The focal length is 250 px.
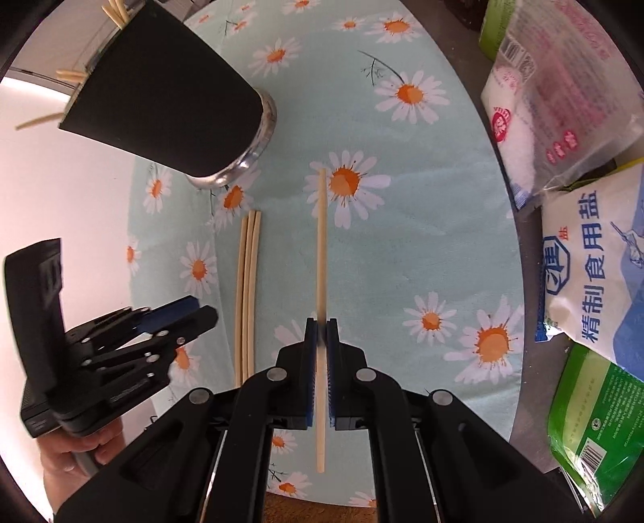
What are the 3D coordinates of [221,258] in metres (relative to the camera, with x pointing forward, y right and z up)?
(0.209, -0.088, 0.008)

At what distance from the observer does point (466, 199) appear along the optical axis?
14.6cm

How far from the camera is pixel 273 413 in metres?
0.067

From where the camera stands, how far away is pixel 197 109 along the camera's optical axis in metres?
0.128

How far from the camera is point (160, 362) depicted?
11.0 centimetres

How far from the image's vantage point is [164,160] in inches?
6.26

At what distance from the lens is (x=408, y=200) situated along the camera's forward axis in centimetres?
16.0

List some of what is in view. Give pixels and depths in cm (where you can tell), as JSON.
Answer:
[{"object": "single chopstick", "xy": [321, 241]}, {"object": "green packet", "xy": [599, 418]}, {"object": "sugar bag", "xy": [535, 100]}, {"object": "cloth", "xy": [403, 241], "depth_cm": 16.1}]

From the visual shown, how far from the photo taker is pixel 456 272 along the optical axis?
14.9cm

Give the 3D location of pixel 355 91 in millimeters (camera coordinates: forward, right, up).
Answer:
(171, 31, 151)

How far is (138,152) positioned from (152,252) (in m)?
0.144

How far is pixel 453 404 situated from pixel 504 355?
4.73 inches

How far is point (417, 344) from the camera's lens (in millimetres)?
157

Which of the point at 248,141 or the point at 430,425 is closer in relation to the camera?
the point at 430,425

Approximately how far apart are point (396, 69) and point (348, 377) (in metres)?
0.235

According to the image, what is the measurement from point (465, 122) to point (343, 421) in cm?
20.6

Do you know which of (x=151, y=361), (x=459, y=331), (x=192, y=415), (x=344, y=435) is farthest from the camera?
(x=344, y=435)

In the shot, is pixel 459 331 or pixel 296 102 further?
pixel 296 102
